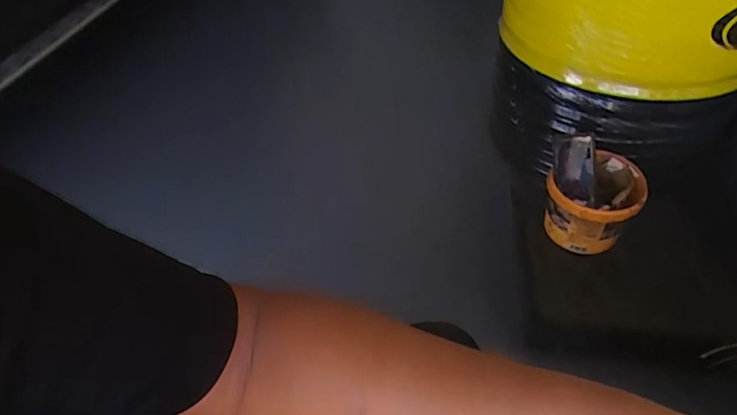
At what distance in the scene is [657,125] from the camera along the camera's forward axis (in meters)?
0.951

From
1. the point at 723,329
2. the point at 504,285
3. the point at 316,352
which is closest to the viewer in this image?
the point at 316,352

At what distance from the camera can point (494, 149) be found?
3.869ft

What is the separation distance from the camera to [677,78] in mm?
877

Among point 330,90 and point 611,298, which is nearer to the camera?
point 330,90

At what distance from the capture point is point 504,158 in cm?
118.4

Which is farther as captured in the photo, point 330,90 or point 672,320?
point 672,320

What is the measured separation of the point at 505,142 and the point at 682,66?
0.399 m

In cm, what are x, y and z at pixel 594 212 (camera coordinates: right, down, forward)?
(43.1, 1.0, 86.1)

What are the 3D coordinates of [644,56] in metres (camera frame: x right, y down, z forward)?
(0.520, -0.284, 0.850)

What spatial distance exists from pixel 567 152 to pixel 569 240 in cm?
19.3

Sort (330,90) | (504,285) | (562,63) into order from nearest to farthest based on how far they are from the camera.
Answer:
(330,90) < (562,63) < (504,285)

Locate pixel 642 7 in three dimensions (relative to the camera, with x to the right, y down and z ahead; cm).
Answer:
(54.8, -39.9, 90.3)

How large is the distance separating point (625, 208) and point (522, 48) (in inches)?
16.14

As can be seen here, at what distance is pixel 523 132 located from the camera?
1.114 m

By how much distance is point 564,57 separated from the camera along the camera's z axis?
3.375ft

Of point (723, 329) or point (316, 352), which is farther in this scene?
point (723, 329)

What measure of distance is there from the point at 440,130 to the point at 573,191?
0.489 metres

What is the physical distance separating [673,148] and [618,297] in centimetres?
34.1

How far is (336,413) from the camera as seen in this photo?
0.235 metres

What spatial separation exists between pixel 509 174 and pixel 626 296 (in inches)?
16.38

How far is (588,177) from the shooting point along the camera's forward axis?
0.901 meters

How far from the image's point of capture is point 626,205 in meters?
0.886
